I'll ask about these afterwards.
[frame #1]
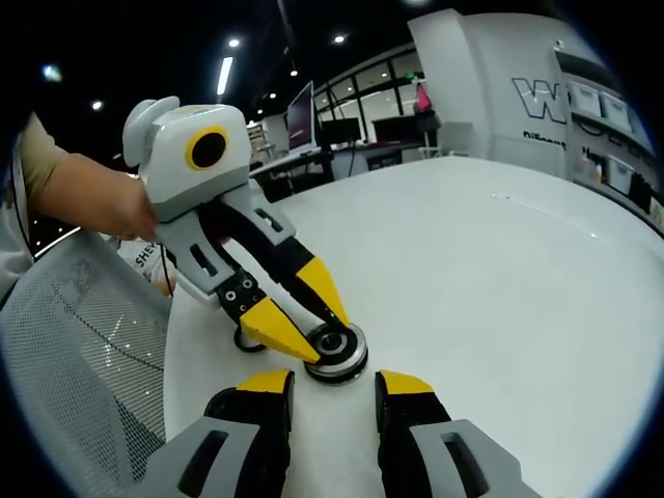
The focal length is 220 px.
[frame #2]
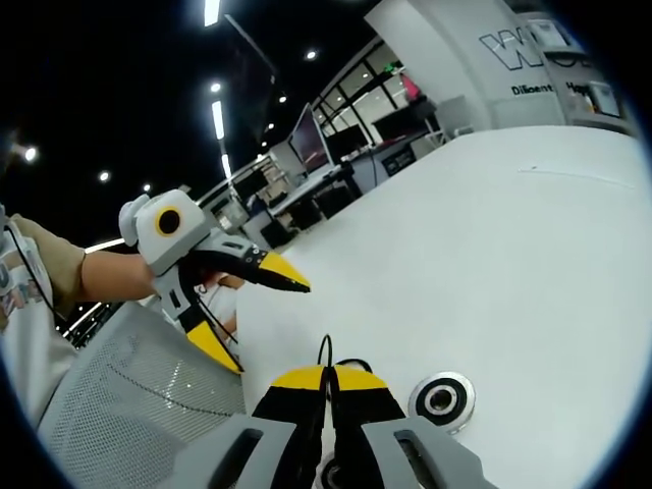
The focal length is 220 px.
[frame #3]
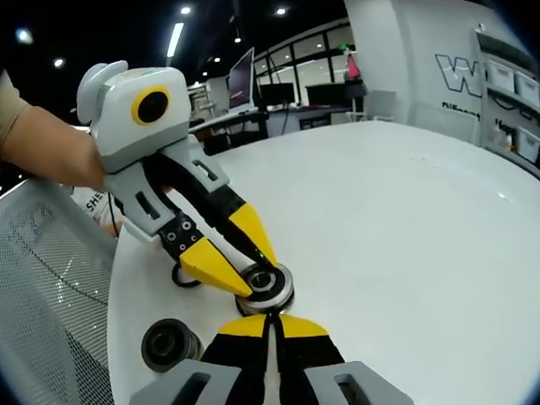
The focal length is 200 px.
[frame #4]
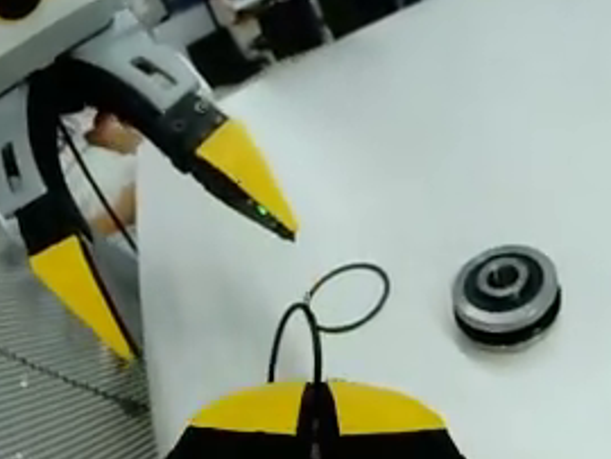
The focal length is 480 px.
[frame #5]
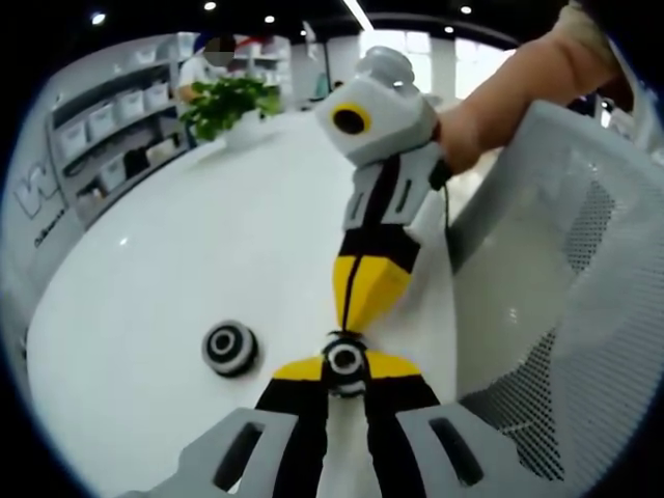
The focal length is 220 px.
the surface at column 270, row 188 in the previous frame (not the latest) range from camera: 17.3 centimeters
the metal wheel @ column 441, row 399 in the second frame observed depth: 9.3 centimeters
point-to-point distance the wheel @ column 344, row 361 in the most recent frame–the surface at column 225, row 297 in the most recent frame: 12.7 centimeters
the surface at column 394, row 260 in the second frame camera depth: 26.9 centimeters
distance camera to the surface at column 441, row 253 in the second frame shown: 22.7 centimeters
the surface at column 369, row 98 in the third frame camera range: 159.2 centimeters
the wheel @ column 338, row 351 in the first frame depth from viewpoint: 12.5 centimeters
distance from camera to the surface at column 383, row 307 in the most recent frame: 12.7 centimeters
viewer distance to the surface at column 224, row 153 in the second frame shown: 295.5 centimeters
